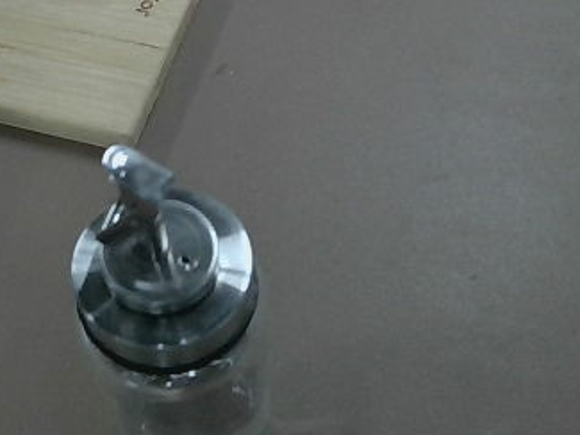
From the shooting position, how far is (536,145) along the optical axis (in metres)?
0.45

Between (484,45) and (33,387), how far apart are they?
311mm

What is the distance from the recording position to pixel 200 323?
0.22 m

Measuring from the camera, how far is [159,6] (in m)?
0.47

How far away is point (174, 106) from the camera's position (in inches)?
18.02

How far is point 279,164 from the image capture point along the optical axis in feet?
1.44

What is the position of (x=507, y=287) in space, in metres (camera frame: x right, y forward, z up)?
(0.102, 0.409, -0.033)

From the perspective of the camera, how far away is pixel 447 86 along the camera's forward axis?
0.47 meters

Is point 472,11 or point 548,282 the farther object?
point 472,11

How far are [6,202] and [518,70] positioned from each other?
0.29 m

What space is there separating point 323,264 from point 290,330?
0.04 m

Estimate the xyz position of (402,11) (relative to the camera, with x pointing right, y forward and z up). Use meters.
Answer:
(0.067, 0.497, 0.123)

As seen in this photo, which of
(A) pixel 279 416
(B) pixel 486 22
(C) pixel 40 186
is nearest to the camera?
(A) pixel 279 416

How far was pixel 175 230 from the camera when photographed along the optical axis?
22.2 cm

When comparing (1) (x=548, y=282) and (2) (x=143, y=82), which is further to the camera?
(2) (x=143, y=82)

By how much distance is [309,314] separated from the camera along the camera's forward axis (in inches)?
15.66

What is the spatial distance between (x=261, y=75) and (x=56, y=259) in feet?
0.52

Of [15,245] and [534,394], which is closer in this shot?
[534,394]

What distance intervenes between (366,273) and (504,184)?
8.9cm

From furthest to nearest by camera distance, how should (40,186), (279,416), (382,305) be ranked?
(40,186) > (382,305) > (279,416)

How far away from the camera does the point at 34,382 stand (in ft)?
1.23

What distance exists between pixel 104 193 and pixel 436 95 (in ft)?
0.62

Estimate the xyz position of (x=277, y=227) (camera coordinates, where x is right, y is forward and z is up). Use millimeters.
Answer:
(-7, 421, -5)
